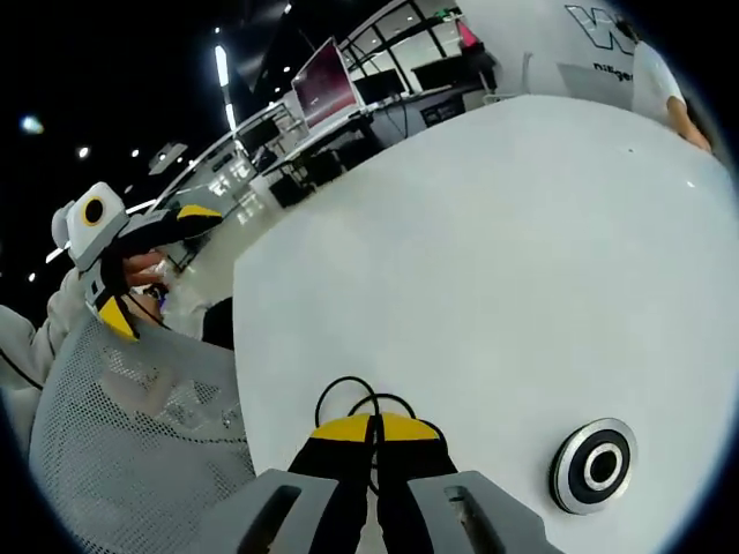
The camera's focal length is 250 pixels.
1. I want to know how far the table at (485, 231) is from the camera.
Roughly 0.181 m.
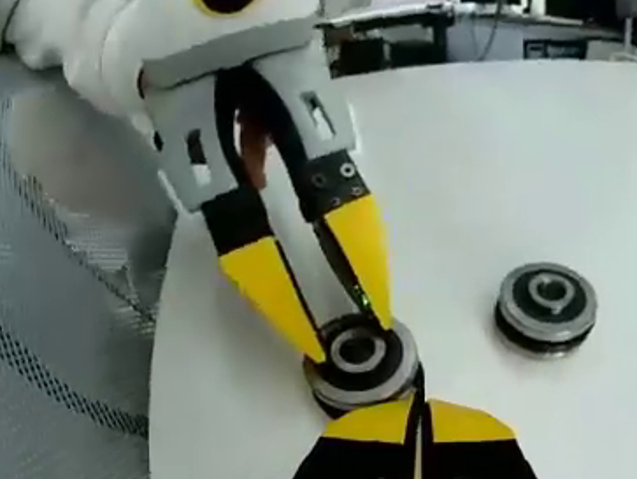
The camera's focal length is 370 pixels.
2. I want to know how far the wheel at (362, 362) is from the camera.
Roughly 0.119 m.
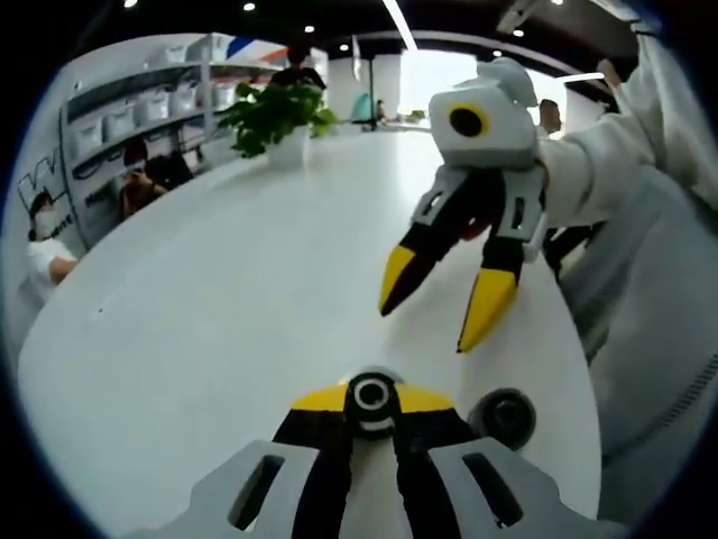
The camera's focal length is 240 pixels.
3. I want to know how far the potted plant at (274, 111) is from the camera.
Roughly 0.503 m.
